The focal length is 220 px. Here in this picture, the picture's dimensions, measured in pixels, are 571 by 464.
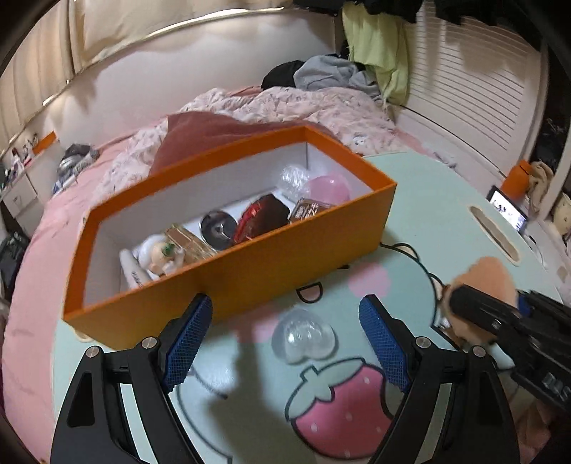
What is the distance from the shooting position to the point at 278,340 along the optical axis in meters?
0.133

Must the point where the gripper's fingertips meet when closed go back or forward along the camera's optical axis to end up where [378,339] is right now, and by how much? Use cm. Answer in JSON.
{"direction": "back", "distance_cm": 4.3}

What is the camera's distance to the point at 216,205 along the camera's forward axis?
0.701 feet

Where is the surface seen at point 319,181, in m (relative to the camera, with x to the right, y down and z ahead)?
(0.033, -0.054, 0.199)

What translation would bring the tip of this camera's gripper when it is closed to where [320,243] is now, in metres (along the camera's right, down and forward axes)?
(0.022, -0.032, 0.001)

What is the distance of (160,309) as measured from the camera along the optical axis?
0.106 m

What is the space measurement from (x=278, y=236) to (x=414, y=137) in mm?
909

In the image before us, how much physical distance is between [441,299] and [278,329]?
0.128 m

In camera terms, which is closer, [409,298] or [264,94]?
[409,298]

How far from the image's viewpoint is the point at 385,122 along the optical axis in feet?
2.323

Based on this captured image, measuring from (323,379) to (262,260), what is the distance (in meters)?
0.082

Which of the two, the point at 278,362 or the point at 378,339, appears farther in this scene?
the point at 278,362

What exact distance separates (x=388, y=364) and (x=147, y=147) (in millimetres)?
746

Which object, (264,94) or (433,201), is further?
(264,94)

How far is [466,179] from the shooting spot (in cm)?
56.1

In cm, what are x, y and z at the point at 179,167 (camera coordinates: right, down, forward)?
(-9.3, -6.4, 17.3)

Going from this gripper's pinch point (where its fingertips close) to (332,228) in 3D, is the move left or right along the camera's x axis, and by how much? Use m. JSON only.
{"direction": "right", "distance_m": 0.029}

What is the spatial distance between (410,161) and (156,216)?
13.21 inches

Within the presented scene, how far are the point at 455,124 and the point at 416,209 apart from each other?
2.231 ft

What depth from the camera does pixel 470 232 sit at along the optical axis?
17.4cm

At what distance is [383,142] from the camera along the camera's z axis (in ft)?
1.827

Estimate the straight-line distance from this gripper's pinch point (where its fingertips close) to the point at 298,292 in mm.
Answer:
27

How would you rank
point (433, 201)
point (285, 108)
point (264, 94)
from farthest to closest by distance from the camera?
1. point (264, 94)
2. point (285, 108)
3. point (433, 201)

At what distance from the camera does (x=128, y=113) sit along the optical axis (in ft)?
2.861

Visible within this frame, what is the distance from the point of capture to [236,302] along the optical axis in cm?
13.5

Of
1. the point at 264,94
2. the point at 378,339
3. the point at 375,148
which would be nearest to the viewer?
the point at 378,339

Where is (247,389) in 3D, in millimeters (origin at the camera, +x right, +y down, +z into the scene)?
(-23, 93, 111)
